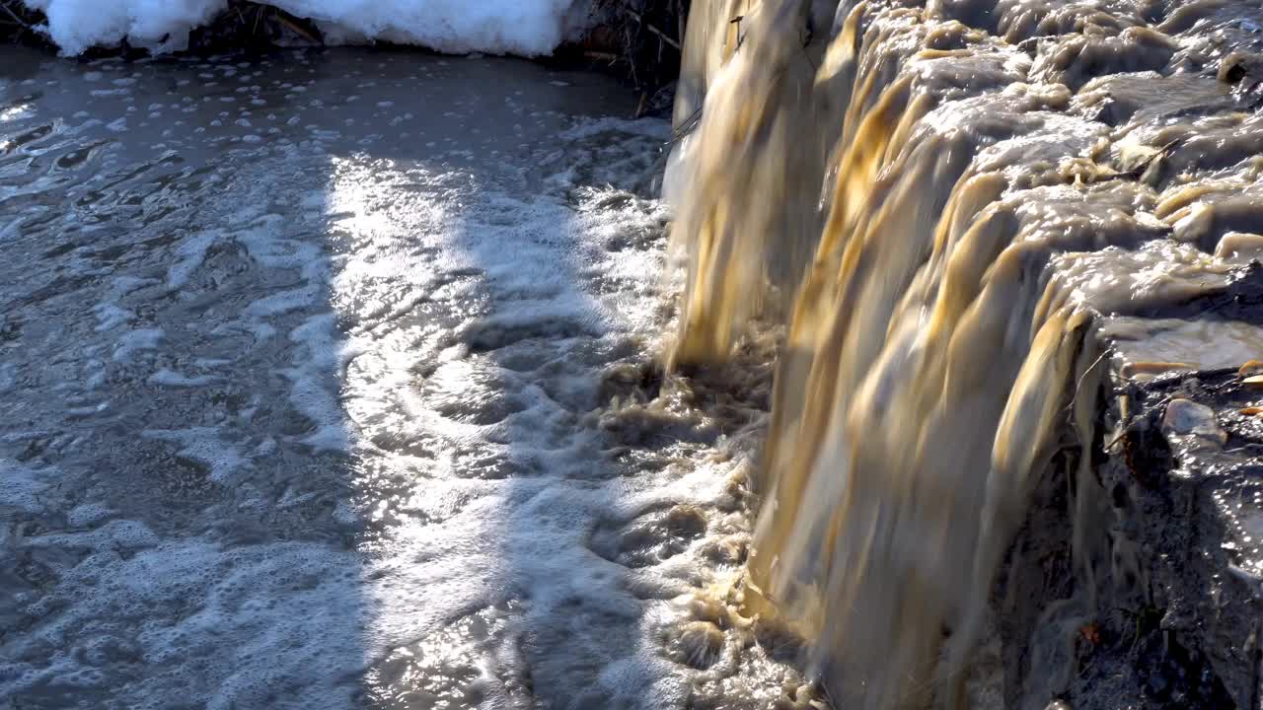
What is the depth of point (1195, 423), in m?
1.531
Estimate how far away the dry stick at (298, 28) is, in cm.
696.9
